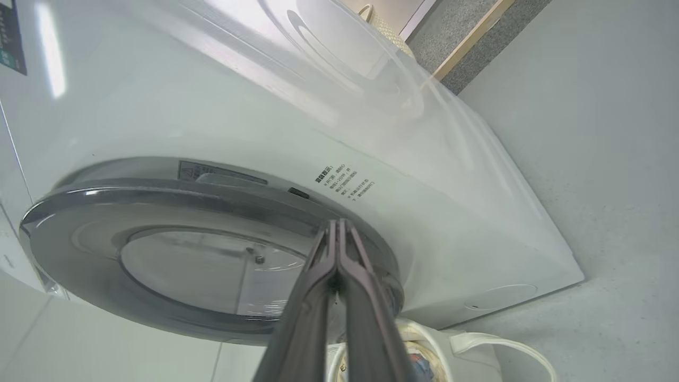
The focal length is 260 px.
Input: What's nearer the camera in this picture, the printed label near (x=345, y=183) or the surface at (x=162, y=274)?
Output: It's the printed label near (x=345, y=183).
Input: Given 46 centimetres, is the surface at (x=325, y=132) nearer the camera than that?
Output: Yes.
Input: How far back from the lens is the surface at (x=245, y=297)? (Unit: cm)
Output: I'd estimate 49 centimetres.
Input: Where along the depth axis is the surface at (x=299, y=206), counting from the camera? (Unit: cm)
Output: 21 centimetres or so.
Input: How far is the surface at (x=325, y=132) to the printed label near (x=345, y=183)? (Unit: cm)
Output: Around 5 centimetres.
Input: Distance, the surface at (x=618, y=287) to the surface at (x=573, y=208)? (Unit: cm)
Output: Around 14 centimetres, point to point.
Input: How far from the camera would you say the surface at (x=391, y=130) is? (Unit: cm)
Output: Somewhere near 26 centimetres.
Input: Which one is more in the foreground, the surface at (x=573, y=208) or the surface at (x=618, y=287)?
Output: Should be the surface at (x=618, y=287).
